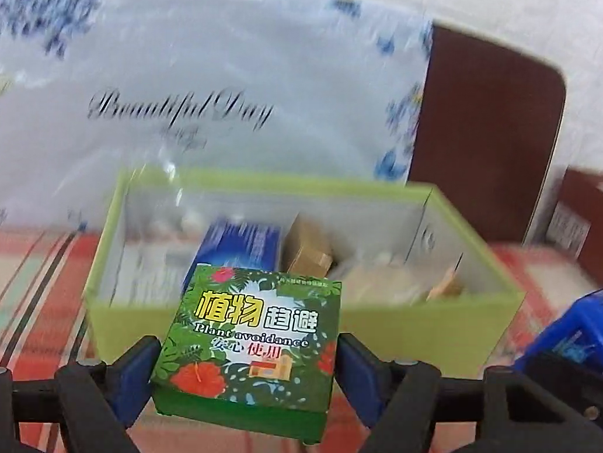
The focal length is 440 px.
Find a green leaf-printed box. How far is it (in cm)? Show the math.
Location: (253, 338)
Opposite edges: (168, 332), (333, 364)
Span in pixels = √((333 - 168)² + (364 - 332)²) = 168 px
Real span ≈ 5.4 cm
Depth = focal length · real span / span in pixels = 440 · 5.4 / 168 = 14.1 cm
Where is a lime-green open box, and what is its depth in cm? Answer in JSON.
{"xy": [409, 336], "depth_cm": 25.2}
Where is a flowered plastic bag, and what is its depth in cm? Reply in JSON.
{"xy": [188, 105], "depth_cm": 39.0}
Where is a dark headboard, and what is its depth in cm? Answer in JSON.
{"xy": [485, 133], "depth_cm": 42.7}
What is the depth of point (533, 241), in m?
0.520
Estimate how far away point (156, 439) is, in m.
0.239
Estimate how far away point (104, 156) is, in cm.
40.7
